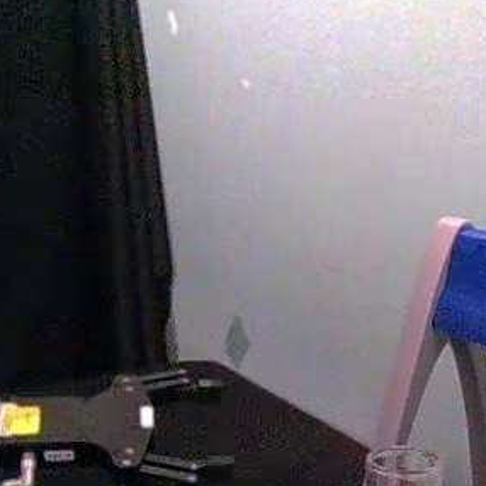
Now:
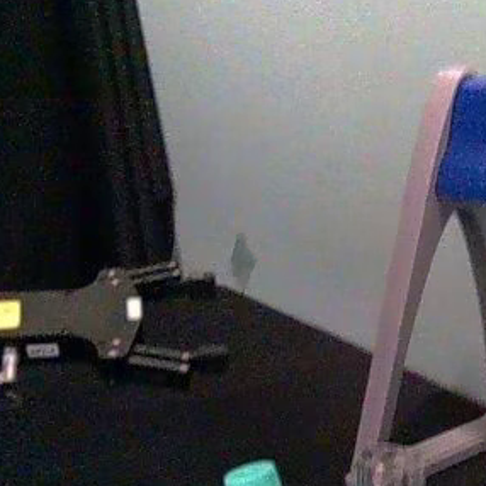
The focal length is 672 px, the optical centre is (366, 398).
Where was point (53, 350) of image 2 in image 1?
[69, 456]
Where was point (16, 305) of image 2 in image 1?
[36, 411]
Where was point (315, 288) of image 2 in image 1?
[307, 376]
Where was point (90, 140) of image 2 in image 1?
[97, 219]
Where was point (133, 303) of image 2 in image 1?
[146, 411]
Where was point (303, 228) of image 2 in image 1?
[299, 320]
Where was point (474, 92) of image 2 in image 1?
[472, 240]
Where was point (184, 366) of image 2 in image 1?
[193, 476]
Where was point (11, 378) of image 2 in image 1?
[29, 483]
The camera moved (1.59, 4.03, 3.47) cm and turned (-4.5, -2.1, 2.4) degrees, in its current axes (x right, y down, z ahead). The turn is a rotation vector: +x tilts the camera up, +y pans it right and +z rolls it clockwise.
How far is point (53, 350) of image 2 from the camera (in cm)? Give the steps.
Same point in image 1: (69, 456)
Lens distortion: small
Without the rotation = (69, 456) rotated by (4.5, 2.1, -2.4) degrees = (101, 414)
Shift in y = 414 − 350 = 64 px
Pixels from centre = 414 − 398 = 16 px
Depth = (focal length × move down − pixels from centre × move ahead) / shift = (672 × 4.03 − 16 × 3.47) / 64 = (2708.16 − 55.52) / 64 = 2652.64 / 64 = 41.4 cm
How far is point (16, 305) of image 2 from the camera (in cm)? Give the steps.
Same point in image 1: (36, 411)
Lens distortion: small
Without the rotation = (36, 411) rotated by (4.5, 2.1, -2.4) degrees = (66, 372)
Shift in y = 372 − 305 = 67 px
Pixels from centre = 372 − 398 = -26 px
Depth = (focal length × move down − pixels from centre × move ahead) / shift = (672 × 4.03 − (-26) × 3.47) / 67 = (2708.16 − (-90.22)) / 67 = 2798.38 / 67 = 41.8 cm
